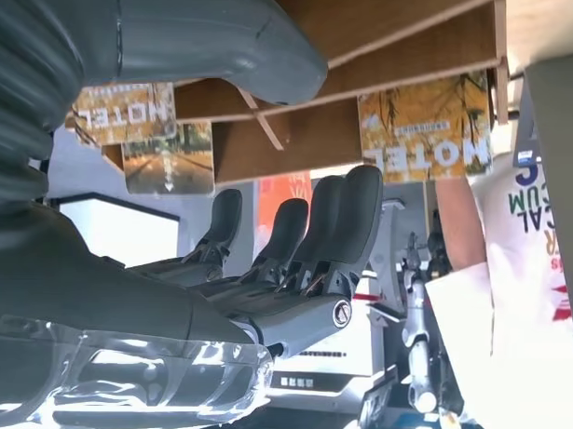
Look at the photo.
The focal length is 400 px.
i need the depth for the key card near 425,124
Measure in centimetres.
17.1
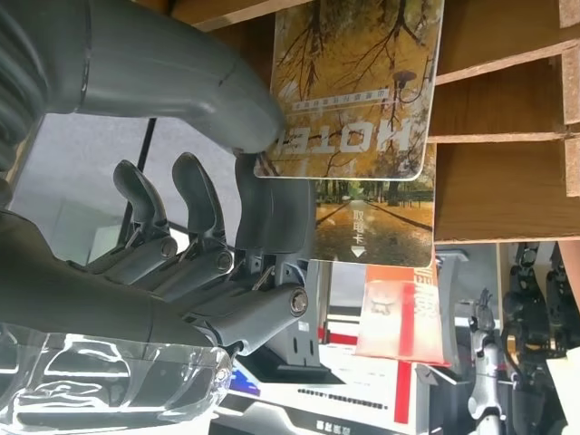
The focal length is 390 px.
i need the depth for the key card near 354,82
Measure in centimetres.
11.1
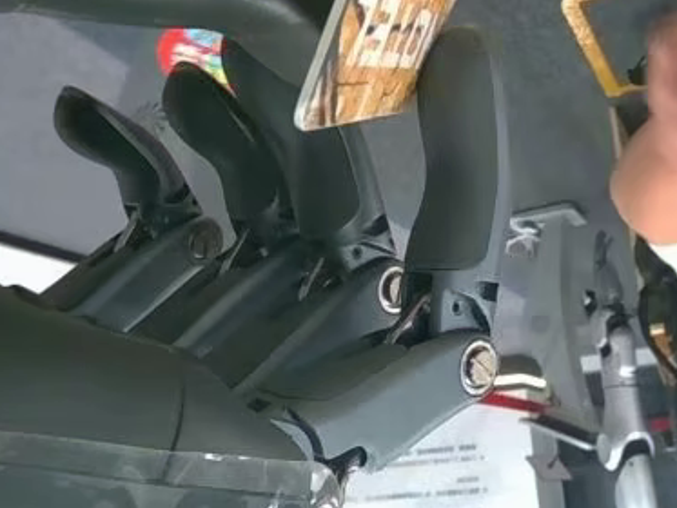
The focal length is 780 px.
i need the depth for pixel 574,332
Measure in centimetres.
326.5
